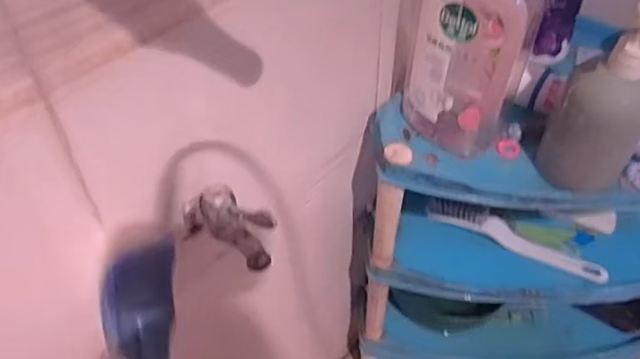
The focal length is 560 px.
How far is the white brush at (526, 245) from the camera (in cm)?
71.2
